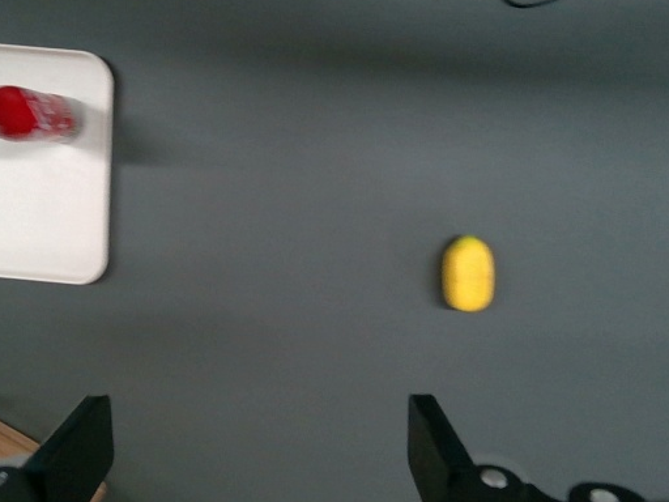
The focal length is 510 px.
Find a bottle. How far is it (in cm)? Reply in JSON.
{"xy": [13, 113], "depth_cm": 44.8}
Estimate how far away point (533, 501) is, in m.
0.093
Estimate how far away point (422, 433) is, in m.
0.118
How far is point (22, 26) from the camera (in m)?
0.559
